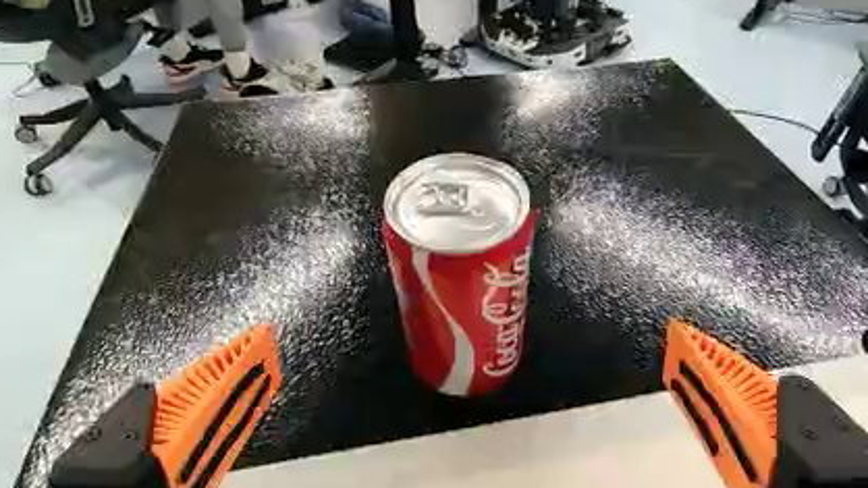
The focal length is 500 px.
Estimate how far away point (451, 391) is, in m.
0.226
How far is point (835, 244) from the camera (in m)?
0.308
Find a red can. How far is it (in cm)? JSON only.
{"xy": [457, 281], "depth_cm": 17.4}
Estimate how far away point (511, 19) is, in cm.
228.4
